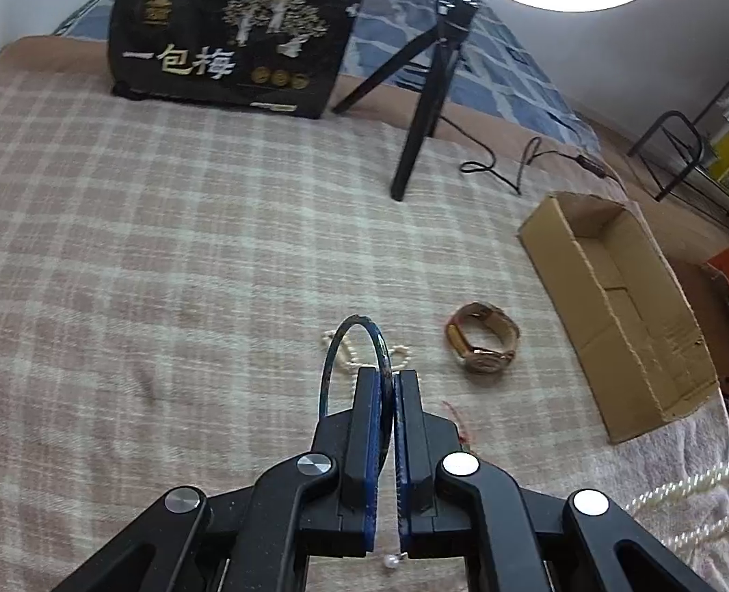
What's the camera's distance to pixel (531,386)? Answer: The z-distance from the camera to pixel (531,386) is 13.1 inches.
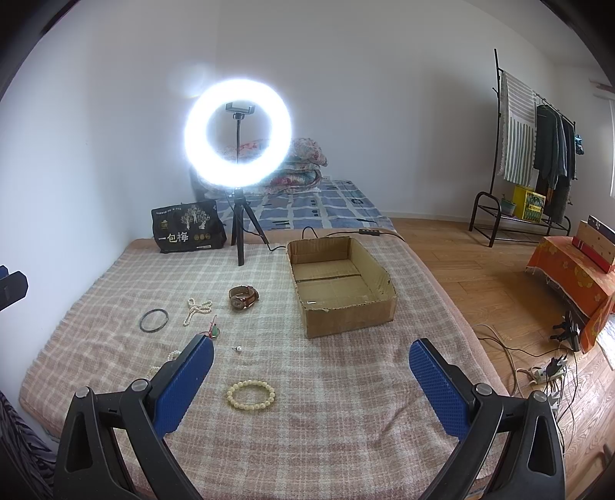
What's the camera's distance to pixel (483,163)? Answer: The z-distance from the camera to pixel (483,163) is 63.3 inches.
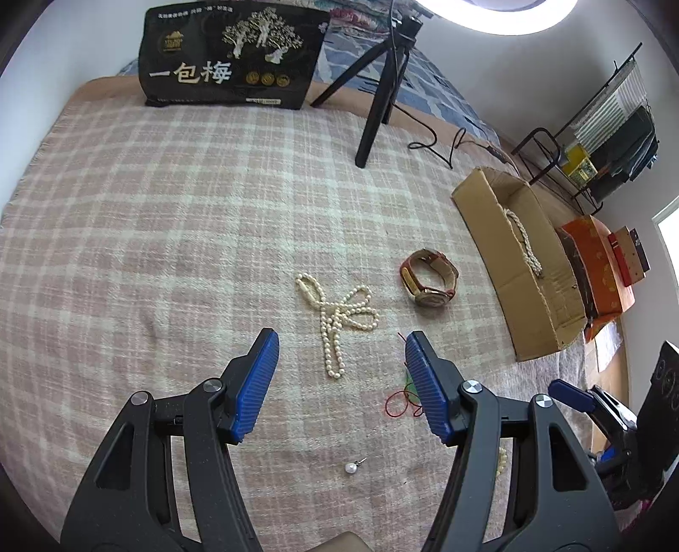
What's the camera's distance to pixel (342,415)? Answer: The z-distance from the camera to pixel (342,415) is 6.9 inches.
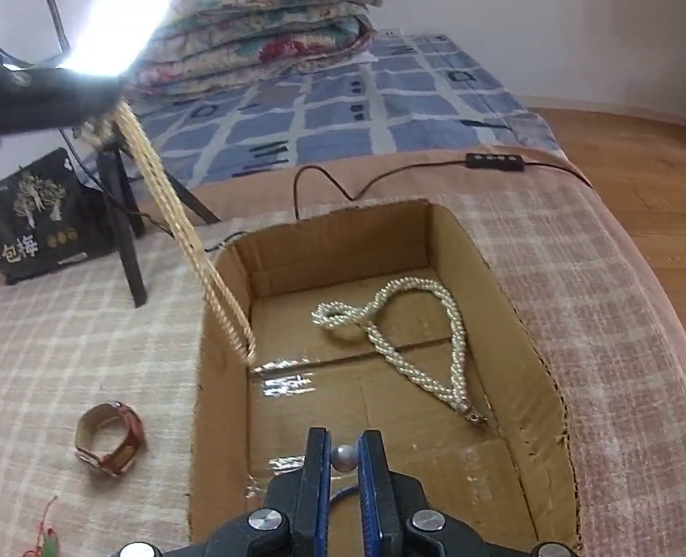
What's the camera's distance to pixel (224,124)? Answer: The z-distance from the camera to pixel (224,124) is 30.6 inches.
